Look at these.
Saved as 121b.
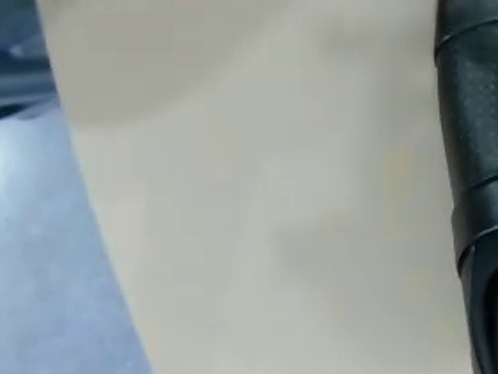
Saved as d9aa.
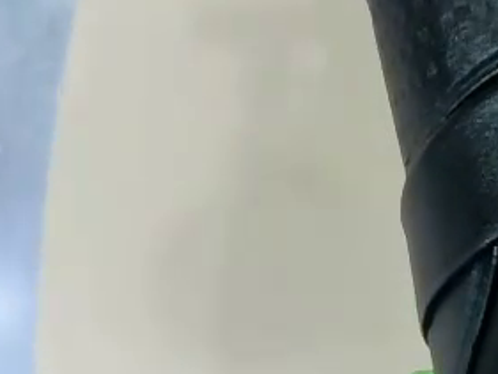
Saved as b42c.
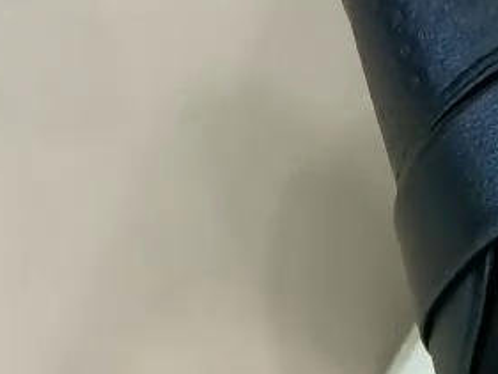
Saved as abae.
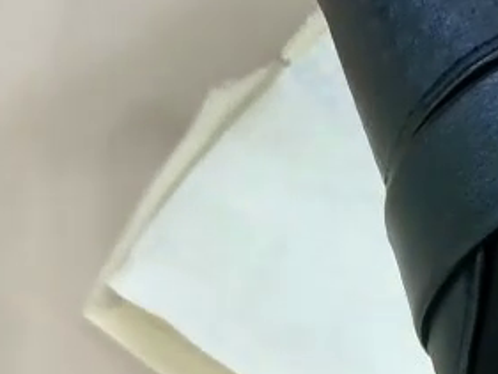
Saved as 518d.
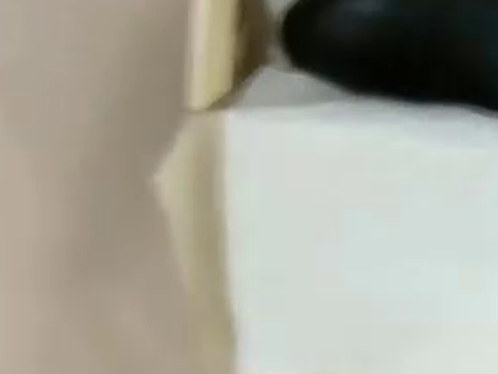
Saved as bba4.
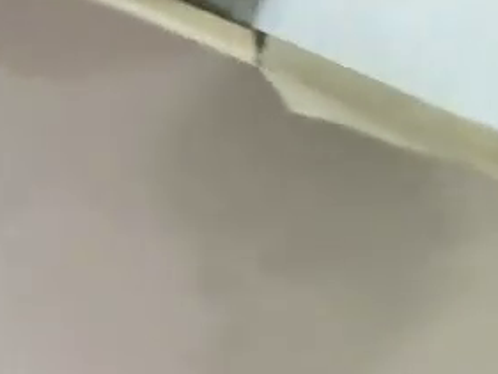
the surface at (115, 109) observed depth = 446 millimetres
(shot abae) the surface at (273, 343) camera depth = 372 millimetres
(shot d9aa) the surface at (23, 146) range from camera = 1345 millimetres
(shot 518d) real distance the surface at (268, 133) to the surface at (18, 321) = 303 millimetres
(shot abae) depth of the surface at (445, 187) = 100 millimetres
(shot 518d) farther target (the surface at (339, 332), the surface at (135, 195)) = the surface at (135, 195)
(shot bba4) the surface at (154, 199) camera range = 458 millimetres
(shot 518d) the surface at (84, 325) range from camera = 467 millimetres
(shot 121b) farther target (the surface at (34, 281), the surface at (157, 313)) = the surface at (34, 281)
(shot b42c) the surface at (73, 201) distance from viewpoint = 445 millimetres
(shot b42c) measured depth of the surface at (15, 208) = 459 millimetres
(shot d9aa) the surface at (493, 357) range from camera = 91 millimetres
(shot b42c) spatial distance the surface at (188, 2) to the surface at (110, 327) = 233 millimetres
